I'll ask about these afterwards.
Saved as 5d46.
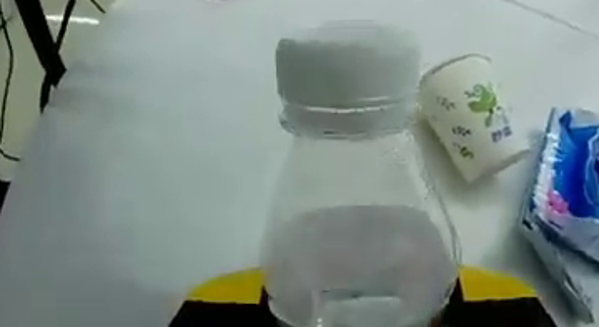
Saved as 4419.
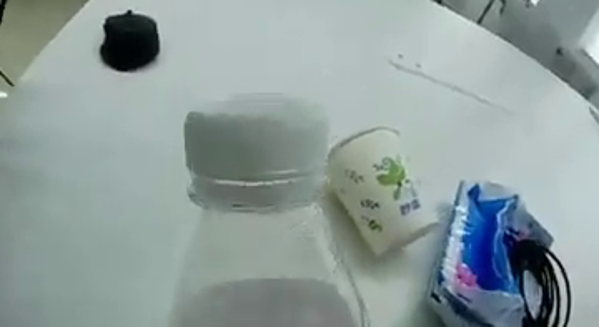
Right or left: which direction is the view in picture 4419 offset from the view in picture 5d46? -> right
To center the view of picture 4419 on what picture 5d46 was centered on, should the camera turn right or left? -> left
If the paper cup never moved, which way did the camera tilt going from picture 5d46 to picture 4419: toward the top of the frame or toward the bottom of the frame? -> toward the top of the frame
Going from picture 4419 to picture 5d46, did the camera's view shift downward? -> yes
